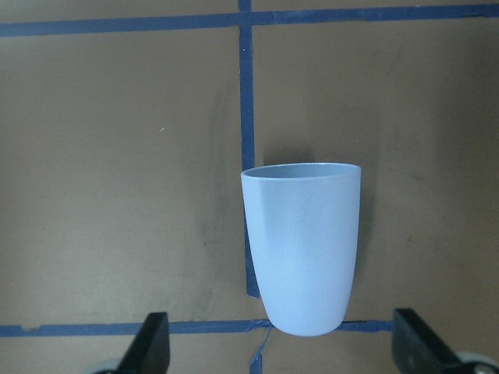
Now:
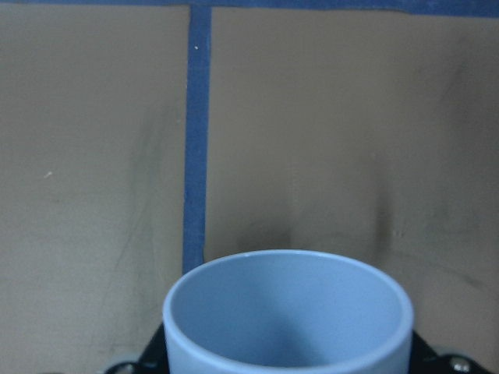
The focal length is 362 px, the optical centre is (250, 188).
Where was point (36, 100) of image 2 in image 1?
[153, 86]
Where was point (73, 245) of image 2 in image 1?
[178, 170]
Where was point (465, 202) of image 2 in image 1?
[408, 130]
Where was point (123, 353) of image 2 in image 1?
[210, 233]
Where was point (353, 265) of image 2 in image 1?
[341, 163]
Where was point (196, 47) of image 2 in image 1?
[243, 50]
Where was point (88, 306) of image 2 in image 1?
[188, 206]
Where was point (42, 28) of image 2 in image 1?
[155, 44]
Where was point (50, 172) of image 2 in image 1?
[163, 128]
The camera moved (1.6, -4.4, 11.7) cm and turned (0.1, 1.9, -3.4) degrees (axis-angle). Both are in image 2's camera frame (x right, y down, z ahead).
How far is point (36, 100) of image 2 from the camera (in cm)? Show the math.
Match in image 1: (153, 86)
Lens distortion: small
With the camera's turn undone = (153, 86) rotated by (-0.1, -1.9, 3.4) degrees = (146, 80)
Disparity in x = 146 - 36 = 110 px
Pixels from centre = 146 - 250 = -104 px
Depth = (focal length * move right - pixels from centre * move ahead) / disparity = (362 * 1.6 - (-104) * 11.7) / 110 = (579.2 - (-1216.8)) / 110 = 1796 / 110 = 16.3 cm
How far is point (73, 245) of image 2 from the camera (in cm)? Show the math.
Match in image 1: (178, 170)
Lens distortion: small
With the camera's turn undone = (178, 170) rotated by (-0.1, -1.9, 3.4) degrees = (167, 166)
Disparity in x = 167 - 73 = 94 px
Pixels from centre = 167 - 250 = -83 px
Depth = (focal length * move right - pixels from centre * move ahead) / disparity = (362 * 1.6 - (-83) * 11.7) / 94 = (579.2 - (-971.1)) / 94 = 1550.3 / 94 = 16.5 cm
